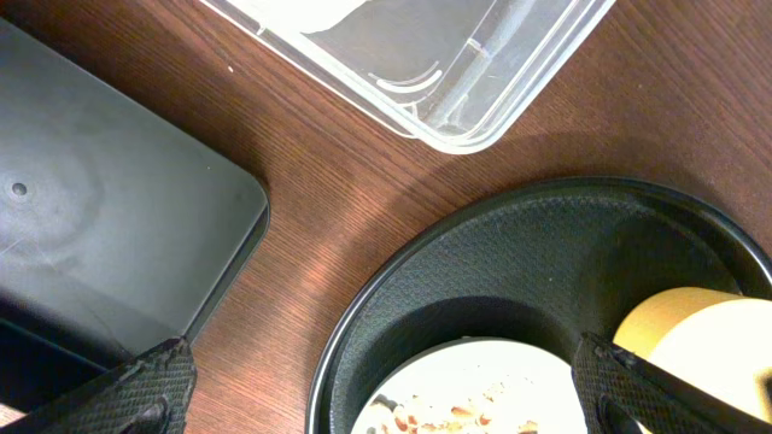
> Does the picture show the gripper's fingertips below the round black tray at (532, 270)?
Yes.
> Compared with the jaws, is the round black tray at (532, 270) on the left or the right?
Right.
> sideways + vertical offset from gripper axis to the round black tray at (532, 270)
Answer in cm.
10.2 cm to the right, 8.1 cm down.
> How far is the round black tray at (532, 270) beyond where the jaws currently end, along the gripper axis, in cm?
Approximately 15.8 cm.
